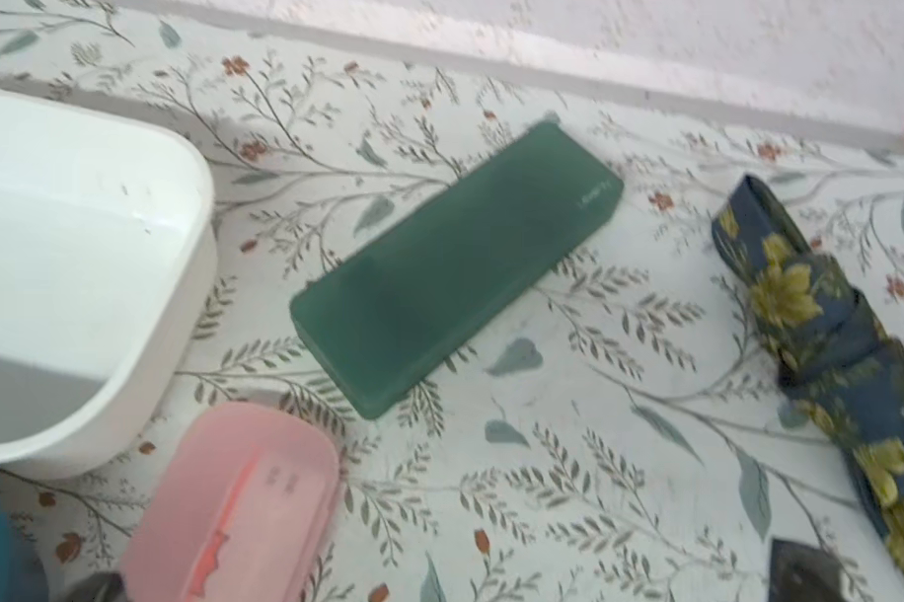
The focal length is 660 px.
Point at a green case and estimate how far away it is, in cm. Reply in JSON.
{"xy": [383, 317], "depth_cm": 34.2}
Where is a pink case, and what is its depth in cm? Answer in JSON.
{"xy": [225, 543], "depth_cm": 28.3}
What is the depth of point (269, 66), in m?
0.465
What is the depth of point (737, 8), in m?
0.457
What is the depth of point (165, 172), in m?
0.354
